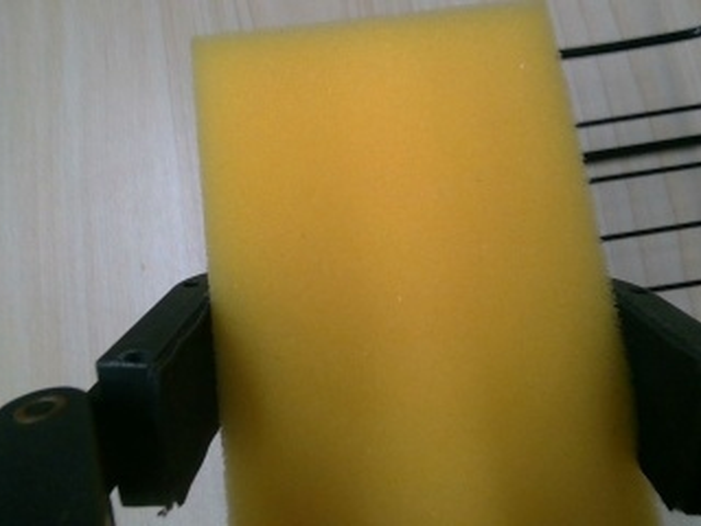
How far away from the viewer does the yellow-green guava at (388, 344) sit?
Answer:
Not in frame.
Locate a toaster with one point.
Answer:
Not visible.
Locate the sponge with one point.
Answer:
(410, 272)
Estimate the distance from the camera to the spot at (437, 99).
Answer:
3.1 in.
